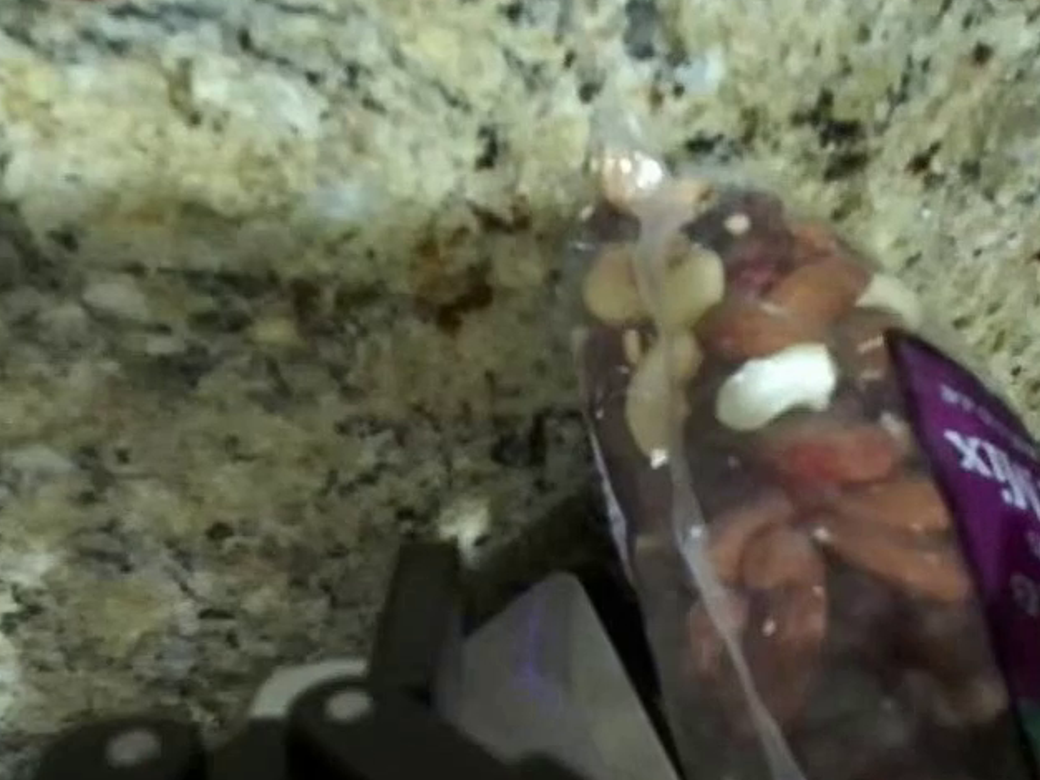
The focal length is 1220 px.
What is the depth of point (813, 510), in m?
0.171
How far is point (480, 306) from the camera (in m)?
0.220
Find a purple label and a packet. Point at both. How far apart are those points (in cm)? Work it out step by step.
Purple label: pixel (1019, 530), depth ~ 17.5 cm
Packet: pixel (843, 518), depth ~ 17.0 cm
Gap across the image ~ 2.7 cm
Depth gap = 17.5 - 17.0 = 0.5 cm
Distance = sqrt(gap across the image**2 + depth gap**2) = sqrt(2.7**2 + 0.5**2) = 2.7 cm
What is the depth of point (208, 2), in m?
0.167
